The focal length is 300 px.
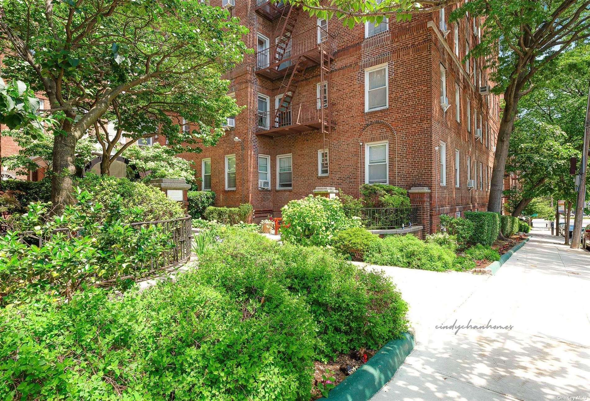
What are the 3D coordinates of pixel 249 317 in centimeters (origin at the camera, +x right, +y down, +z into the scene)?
(-44, 113, 286)

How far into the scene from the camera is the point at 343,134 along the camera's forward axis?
13.3 meters

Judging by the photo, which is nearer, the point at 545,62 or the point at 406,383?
the point at 406,383

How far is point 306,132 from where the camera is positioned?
14.6 m

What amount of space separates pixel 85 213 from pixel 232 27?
19.4 feet

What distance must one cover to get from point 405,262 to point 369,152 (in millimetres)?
6423

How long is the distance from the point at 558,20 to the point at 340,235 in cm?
1689

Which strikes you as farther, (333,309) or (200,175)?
(200,175)

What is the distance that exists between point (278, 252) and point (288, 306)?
2219mm

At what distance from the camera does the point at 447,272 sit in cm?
706

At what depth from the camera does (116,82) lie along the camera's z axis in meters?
7.16

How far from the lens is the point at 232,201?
624 inches

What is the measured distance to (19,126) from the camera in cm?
313

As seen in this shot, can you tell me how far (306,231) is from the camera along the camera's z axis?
8.47 m

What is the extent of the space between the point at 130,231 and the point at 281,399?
2.26 m

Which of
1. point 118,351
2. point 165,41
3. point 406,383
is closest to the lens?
point 118,351

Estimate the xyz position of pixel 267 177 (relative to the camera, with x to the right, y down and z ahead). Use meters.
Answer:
(-1.47, -1.27, 16.05)

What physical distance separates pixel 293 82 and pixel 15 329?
49.5 feet

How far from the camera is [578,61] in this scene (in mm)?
14344

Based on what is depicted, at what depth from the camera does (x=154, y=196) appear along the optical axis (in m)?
6.32

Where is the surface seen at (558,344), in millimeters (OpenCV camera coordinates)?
(3279, 1791, 3693)

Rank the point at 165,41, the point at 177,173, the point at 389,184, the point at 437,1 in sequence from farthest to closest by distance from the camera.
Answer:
the point at 177,173
the point at 389,184
the point at 165,41
the point at 437,1

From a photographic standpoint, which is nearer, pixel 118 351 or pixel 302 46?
pixel 118 351
